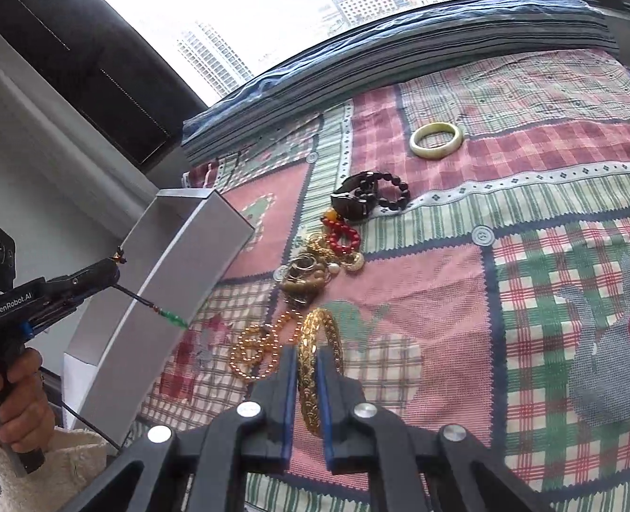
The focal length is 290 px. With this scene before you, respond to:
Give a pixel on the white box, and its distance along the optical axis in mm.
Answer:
[137,344], 354 mm

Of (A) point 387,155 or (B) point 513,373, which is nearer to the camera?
(B) point 513,373

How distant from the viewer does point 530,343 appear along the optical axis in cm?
17.4

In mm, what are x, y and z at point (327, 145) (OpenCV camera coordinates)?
(24, -203, 507)

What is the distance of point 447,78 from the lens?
1.431ft

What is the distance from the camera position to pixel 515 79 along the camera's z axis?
0.347 metres

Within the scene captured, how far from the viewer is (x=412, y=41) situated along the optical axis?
44.9 centimetres

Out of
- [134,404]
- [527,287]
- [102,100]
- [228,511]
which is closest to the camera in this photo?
[228,511]

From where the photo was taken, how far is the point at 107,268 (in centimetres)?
19.3

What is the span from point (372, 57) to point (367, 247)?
17.75 inches

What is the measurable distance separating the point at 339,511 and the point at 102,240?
1.320 meters

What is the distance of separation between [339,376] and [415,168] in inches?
13.07

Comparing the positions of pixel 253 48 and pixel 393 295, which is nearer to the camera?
pixel 393 295

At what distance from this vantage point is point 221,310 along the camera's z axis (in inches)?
15.59

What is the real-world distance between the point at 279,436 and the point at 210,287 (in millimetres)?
395

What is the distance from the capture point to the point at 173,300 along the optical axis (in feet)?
1.275

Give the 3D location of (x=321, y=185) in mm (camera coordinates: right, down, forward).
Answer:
(10, -110, 446)

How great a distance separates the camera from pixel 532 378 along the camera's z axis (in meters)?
0.160

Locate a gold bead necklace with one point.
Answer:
(257, 350)

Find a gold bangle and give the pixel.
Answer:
(315,324)
